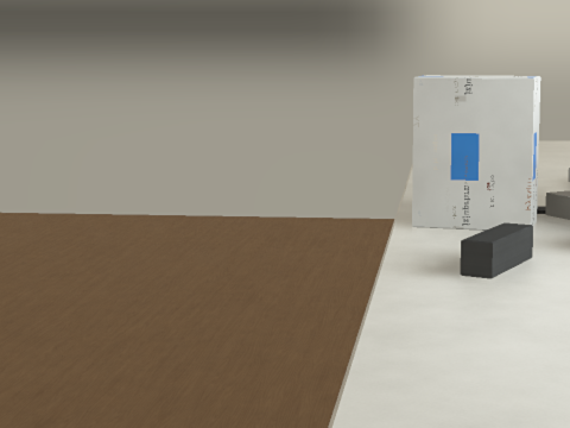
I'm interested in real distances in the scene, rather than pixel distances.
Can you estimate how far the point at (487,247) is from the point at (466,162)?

6.4in

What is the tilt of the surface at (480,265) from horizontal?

90 degrees

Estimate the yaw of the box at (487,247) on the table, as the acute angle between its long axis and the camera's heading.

31 degrees

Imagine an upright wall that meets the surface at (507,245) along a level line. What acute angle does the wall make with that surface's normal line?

89 degrees

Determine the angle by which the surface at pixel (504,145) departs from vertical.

0 degrees

